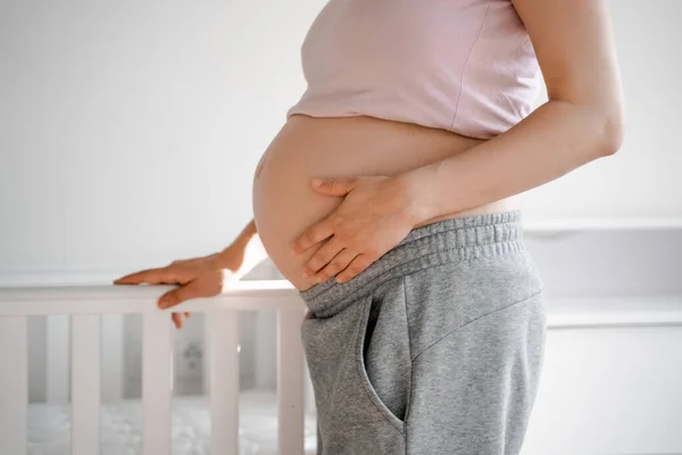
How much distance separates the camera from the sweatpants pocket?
Roughly 146 cm.
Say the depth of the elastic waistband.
Estimated at 147 cm.
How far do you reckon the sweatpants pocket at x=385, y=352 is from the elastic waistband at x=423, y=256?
It comes to 12 cm.
